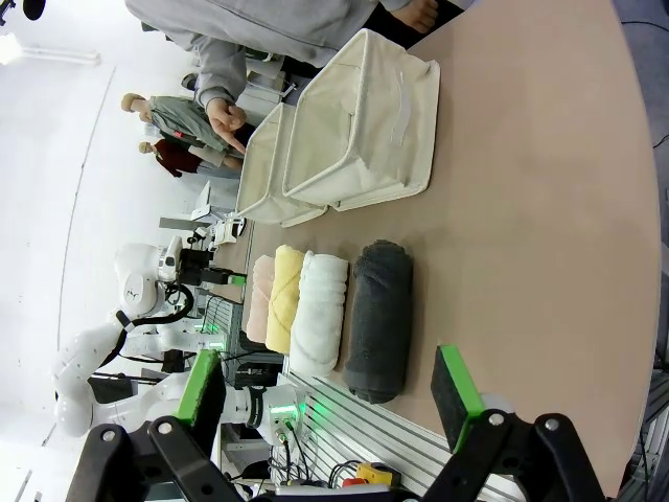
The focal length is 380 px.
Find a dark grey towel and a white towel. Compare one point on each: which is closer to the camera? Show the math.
Dark grey towel: at (374, 368), depth ≈ 46.1 cm
White towel: at (319, 318), depth ≈ 62.4 cm
Depths: 46.1 < 62.4
Answer: dark grey towel
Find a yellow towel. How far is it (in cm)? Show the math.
Location: (289, 258)
Opposite edges: (277, 351), (290, 248)
Apparent size = √((290 − 277)² + (351 − 248)²) = 104 px
True size ≈ 22.0 cm
Depth = focal length × true size ÷ apparent size = 380 × 22.0 ÷ 104 = 80.4 cm
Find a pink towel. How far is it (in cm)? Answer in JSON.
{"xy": [263, 269], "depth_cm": 92.2}
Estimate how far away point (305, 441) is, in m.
1.018
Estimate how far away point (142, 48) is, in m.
4.111
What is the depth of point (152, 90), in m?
4.825
